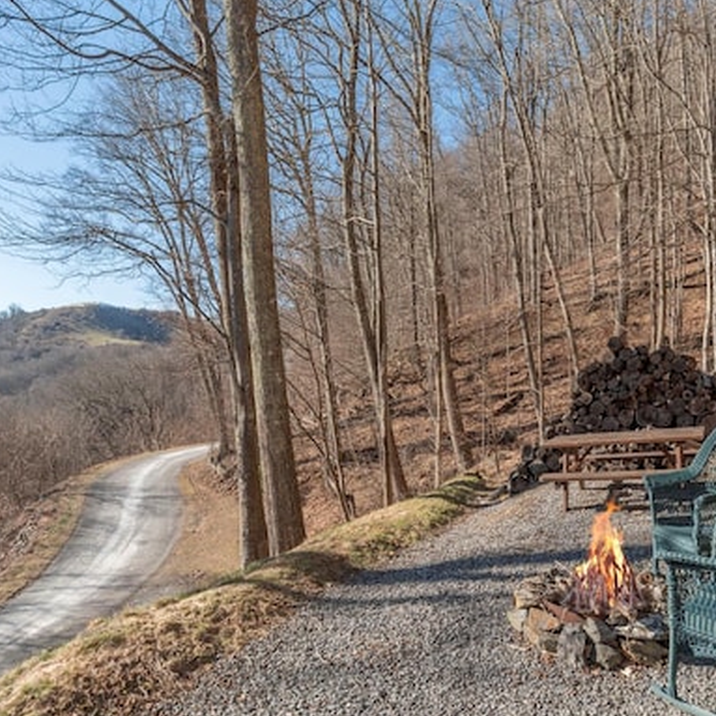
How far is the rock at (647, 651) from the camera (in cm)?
294.9
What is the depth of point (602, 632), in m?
3.010
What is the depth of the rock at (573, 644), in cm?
302.1
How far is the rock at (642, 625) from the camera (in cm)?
297.1
